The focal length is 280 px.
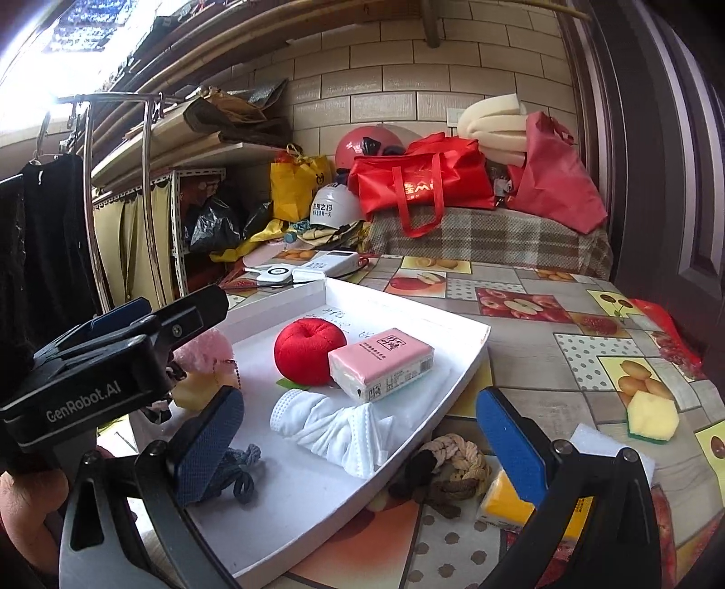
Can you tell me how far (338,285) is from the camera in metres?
0.397

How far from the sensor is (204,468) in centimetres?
6.8

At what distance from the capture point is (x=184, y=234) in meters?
0.928

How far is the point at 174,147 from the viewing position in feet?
2.244

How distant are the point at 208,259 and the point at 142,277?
0.388 meters

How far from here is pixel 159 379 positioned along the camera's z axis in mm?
62

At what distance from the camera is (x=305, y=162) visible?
0.930 meters

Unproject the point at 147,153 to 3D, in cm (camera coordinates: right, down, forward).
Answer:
(-67.8, -49.3, 60.1)

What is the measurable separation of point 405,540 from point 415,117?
1195 millimetres

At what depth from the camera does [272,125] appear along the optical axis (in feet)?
3.082

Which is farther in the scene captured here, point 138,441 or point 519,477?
point 138,441

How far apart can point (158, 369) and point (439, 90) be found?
121.4 centimetres

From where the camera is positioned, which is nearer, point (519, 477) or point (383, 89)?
point (519, 477)

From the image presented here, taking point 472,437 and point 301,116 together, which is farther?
point 301,116

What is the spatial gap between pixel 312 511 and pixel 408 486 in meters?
0.062

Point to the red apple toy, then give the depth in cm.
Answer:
(310,351), 23.3 cm

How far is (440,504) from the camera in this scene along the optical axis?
0.456 ft

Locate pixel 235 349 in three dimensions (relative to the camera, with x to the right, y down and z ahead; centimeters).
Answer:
(-14.6, 4.9, 30.4)
